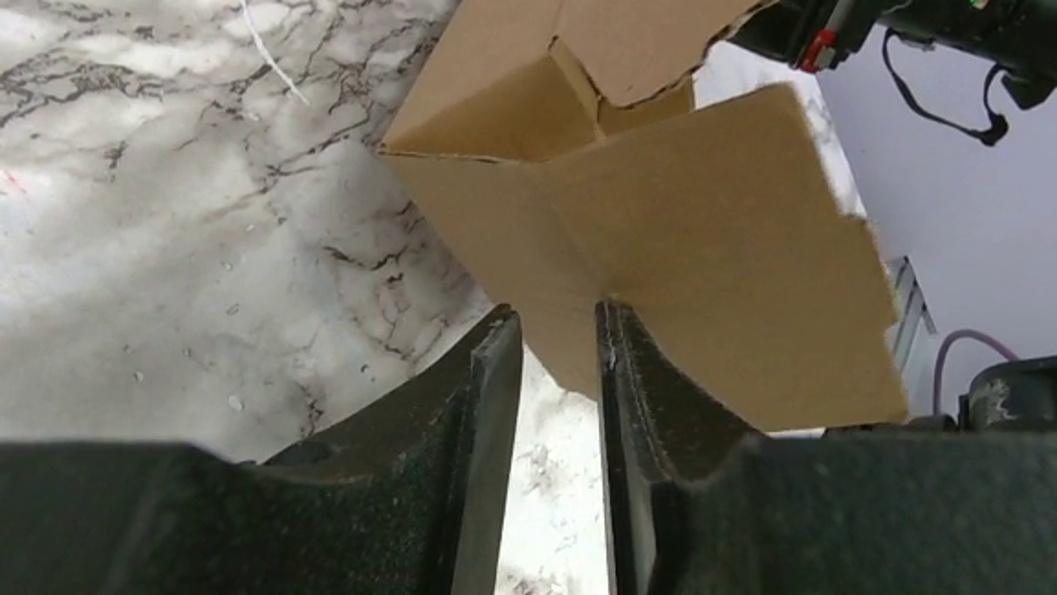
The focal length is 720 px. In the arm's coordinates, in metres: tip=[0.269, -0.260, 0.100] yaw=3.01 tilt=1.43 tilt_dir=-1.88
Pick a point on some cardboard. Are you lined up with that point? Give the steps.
Cardboard: pixel (546, 141)
Spot straight below the gripper: (317, 389)
Offset right in the image ≈ -0.009 m, ignoring height (the point only appears right of the landing spot because of the viewpoint)
Offset up in the image ≈ 0.037 m
Image right, in the arm's axes = (cos(yaw), sin(yaw)) = (cos(3.01), sin(3.01)) = (-0.991, 0.131)
Image up, in the arm's axes = (-sin(yaw), cos(yaw)) = (-0.131, -0.991)
Move = offset right × image right + offset up × image up = -0.009 × (-0.991, 0.131) + 0.037 × (-0.131, -0.991) = (0.004, -0.038) m
Target = tip + move = (0.269, -0.260) + (0.004, -0.038) = (0.273, -0.298) m
Distance to move = √(0.004² + (-0.038)²) = 0.038 m
Lined up (within 0.02 m)? 0.038 ≥ 0.02, so no
